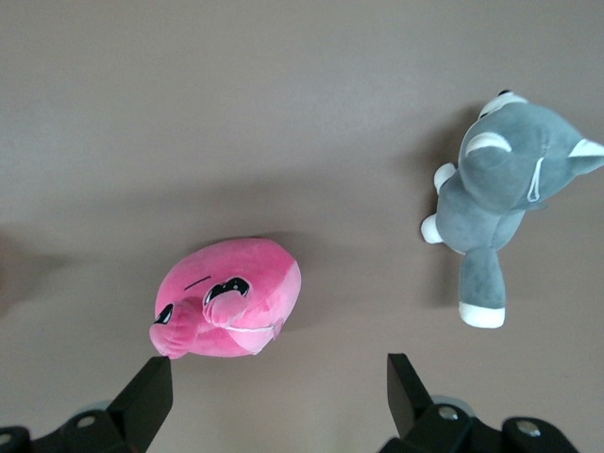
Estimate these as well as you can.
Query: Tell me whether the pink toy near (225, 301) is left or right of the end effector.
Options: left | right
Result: left
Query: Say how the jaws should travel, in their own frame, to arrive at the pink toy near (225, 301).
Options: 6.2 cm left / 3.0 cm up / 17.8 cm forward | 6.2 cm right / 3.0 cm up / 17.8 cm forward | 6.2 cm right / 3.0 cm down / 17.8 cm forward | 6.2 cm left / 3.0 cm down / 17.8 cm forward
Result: 6.2 cm left / 3.0 cm down / 17.8 cm forward
